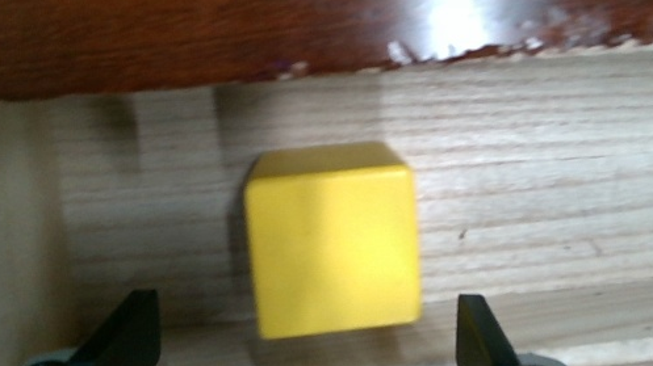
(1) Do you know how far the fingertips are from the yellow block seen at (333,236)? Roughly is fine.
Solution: Roughly 0.03 m
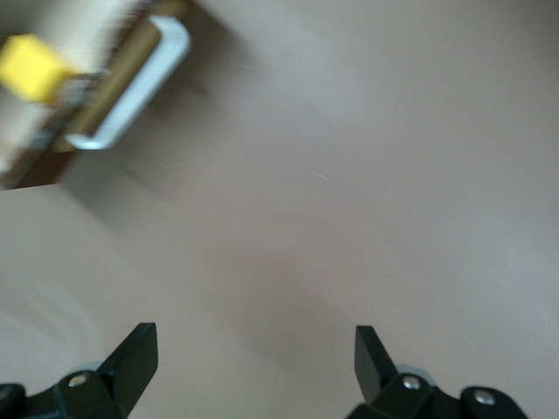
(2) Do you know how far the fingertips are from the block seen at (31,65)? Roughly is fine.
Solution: Roughly 0.38 m
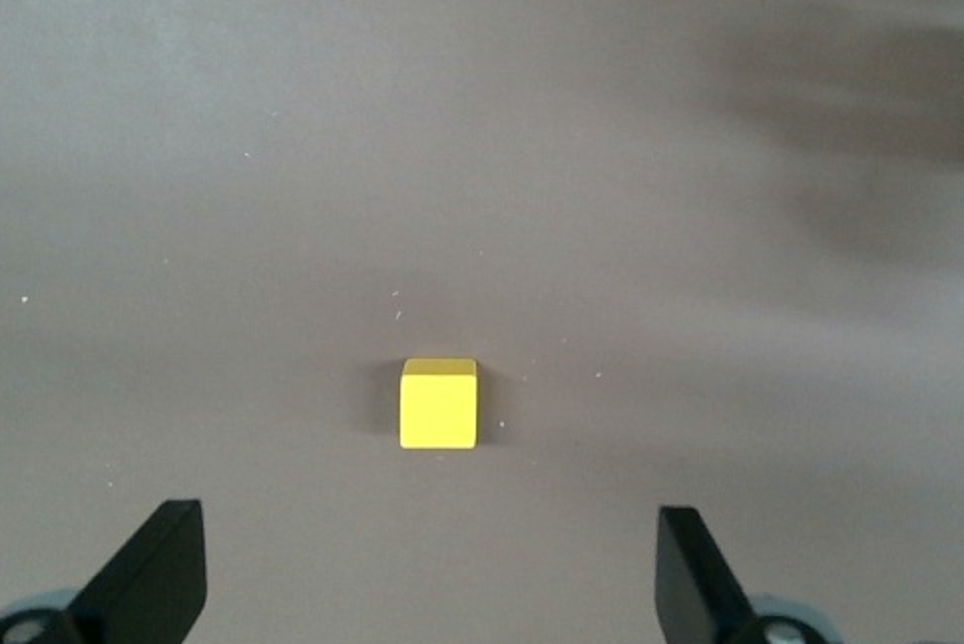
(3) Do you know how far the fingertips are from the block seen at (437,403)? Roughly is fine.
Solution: Roughly 0.34 m
